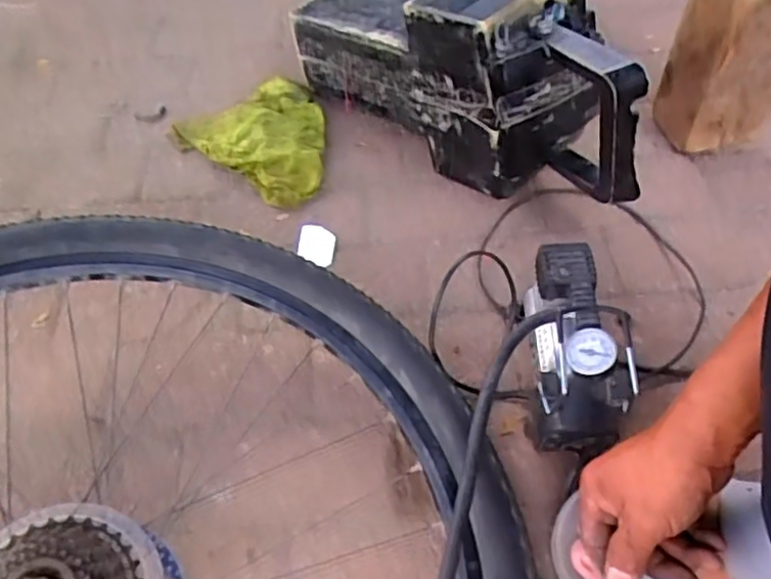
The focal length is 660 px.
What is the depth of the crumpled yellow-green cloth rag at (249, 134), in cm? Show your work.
Opposite edges: (182, 147), (305, 90)
Actual size ≈ 17.2 cm
Size in the image = √((305 − 182)² + (147 − 90)²) = 136 px
Depth = focal length × actual size ÷ size in the image = 660 × 17.2 ÷ 136 = 83.5 cm
